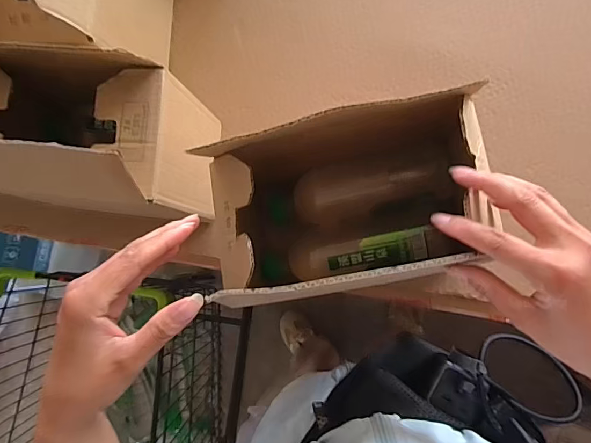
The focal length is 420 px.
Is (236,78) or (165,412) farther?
(165,412)

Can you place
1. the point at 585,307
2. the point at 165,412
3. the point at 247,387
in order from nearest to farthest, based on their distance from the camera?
the point at 585,307, the point at 165,412, the point at 247,387

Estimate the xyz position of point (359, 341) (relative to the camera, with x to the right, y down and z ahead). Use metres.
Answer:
(0.188, 0.352, 1.229)

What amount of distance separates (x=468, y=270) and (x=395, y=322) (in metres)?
0.98

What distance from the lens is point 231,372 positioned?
1.01 meters

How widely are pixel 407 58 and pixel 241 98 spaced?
215mm

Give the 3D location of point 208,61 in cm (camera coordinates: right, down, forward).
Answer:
(-11.5, -21.2, 55.7)

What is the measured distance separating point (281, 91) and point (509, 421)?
0.45 metres

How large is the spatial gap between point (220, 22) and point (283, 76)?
11.5 cm

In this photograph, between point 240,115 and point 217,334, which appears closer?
point 240,115

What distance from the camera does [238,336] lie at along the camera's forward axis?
106.8 centimetres

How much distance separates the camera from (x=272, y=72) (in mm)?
553

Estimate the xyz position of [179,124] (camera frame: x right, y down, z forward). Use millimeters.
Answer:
(-120, -100, 433)

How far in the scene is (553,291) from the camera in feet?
0.78

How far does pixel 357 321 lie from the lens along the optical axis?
1.24 meters

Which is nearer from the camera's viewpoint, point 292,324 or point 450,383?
point 450,383

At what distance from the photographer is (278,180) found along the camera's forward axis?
48.1cm

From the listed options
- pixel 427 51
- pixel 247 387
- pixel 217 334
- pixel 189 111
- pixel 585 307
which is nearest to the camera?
pixel 585 307

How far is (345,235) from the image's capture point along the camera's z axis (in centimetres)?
46.6

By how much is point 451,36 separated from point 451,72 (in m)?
0.04

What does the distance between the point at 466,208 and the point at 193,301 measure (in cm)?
19.1

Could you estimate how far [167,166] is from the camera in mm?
411

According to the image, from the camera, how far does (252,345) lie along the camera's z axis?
3.926 feet
